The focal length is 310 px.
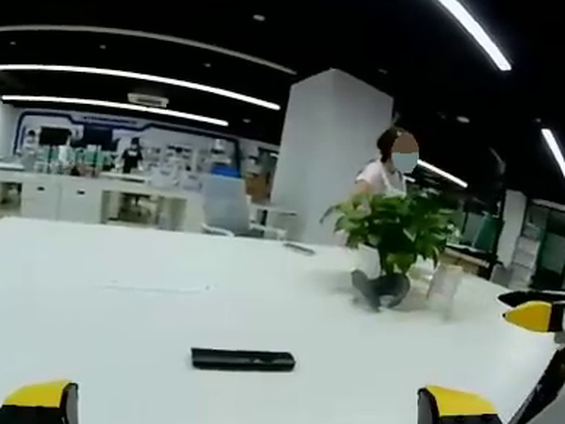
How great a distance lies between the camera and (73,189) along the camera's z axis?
2.07 m

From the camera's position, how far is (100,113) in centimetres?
426.4

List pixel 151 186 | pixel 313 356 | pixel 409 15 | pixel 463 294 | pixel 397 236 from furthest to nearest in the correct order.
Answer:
pixel 151 186 > pixel 409 15 > pixel 463 294 > pixel 397 236 > pixel 313 356

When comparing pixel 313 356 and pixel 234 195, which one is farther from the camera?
pixel 234 195

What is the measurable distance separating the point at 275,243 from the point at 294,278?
0.46 meters

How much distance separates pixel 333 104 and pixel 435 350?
2774mm

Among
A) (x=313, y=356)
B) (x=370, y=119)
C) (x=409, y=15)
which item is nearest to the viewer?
(x=313, y=356)

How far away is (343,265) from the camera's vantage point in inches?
45.90

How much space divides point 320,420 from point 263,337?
0.686 ft

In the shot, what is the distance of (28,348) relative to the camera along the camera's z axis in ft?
0.90

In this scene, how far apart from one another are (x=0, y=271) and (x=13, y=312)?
19.8 cm

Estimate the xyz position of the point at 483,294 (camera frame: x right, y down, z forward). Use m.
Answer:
(0.861, 0.325, 1.070)

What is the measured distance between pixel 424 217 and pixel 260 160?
13.414ft

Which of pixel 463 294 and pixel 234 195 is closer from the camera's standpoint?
pixel 463 294

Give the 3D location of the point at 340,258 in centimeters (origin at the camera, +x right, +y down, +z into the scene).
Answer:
(24.7, 19.0, 127.2)

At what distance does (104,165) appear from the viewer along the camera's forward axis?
13.688 feet

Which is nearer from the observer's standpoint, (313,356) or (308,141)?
(313,356)

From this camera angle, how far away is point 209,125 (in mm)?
4818

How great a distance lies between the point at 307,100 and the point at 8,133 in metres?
4.80

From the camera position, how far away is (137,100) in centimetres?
435.7

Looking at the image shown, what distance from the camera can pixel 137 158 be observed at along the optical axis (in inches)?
174.66

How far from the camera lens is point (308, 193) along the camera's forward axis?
10.150 ft

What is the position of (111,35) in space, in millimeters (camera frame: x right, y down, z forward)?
(-1847, -2040, 2676)
